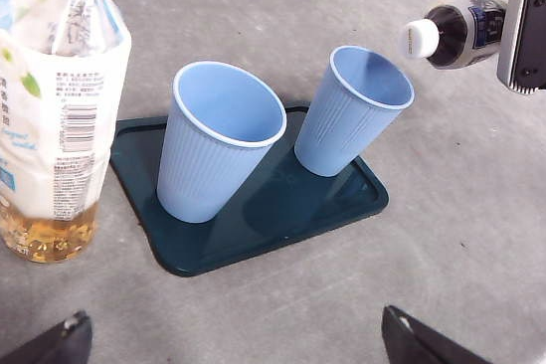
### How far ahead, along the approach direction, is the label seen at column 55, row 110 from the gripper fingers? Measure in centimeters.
11.0 cm

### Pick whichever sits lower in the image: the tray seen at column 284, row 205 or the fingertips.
the fingertips

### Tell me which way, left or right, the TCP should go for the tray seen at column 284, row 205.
right

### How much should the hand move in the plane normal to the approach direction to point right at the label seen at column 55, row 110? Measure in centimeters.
8.6 cm to the left, 4.2 cm up

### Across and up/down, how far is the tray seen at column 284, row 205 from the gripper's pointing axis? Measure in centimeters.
4.3 cm to the right, 7.1 cm down

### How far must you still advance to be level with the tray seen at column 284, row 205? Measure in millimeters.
298 mm

